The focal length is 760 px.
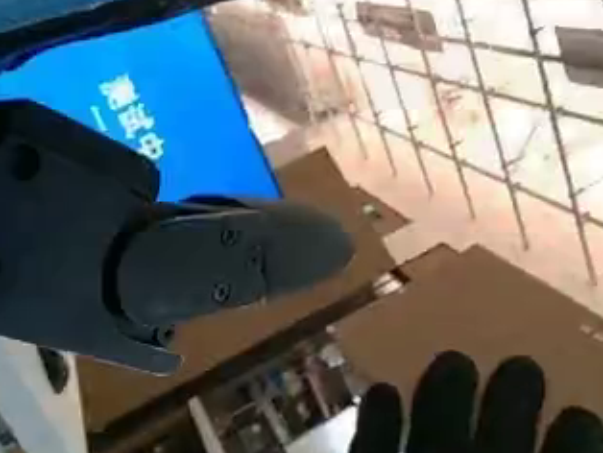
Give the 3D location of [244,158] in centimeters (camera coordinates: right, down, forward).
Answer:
(-9.6, -11.6, 127.5)

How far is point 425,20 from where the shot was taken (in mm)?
4412

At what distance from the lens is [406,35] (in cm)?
463.5

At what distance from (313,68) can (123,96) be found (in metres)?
4.476

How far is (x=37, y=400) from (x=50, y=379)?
0.392ft

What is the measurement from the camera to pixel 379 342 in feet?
10.889

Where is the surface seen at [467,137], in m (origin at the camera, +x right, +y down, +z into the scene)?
(0.998, -0.539, 4.492)

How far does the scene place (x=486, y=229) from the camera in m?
4.290

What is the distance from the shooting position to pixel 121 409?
349.6cm

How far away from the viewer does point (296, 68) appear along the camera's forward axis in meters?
5.524

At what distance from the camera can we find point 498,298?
11.063 ft

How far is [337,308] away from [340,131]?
2131 mm

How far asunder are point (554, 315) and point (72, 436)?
241.1cm

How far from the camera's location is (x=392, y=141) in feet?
16.850

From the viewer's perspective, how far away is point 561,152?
12.246ft

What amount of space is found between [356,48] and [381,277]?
1930mm

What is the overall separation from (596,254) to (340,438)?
1.553m

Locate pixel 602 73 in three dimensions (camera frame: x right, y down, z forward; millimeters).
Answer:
(1339, -680, 3293)
